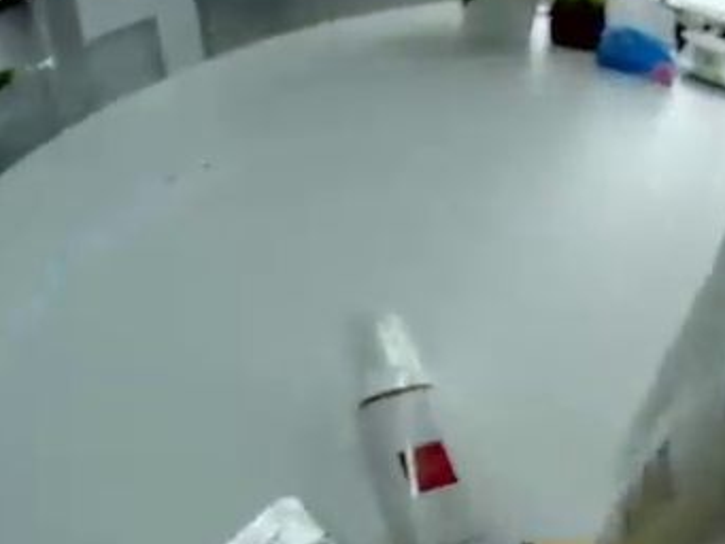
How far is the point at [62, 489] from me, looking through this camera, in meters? ~0.16 m
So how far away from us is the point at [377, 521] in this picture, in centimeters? ~14 cm
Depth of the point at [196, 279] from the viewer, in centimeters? ~26 cm
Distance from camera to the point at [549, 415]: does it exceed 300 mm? no
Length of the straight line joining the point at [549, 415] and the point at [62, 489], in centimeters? ~22 cm
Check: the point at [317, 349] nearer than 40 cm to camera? yes
